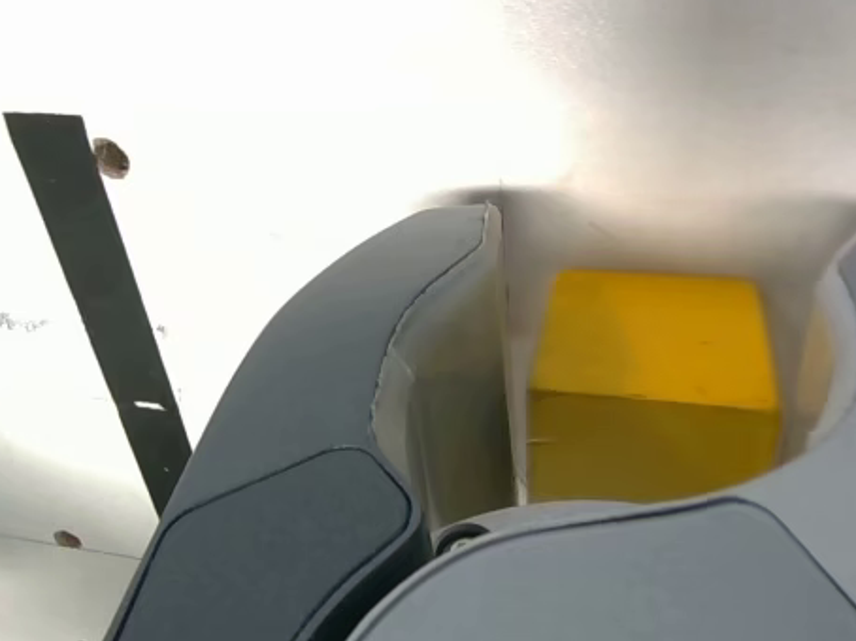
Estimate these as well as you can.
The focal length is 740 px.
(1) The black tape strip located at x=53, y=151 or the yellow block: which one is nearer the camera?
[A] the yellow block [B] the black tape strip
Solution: [A]
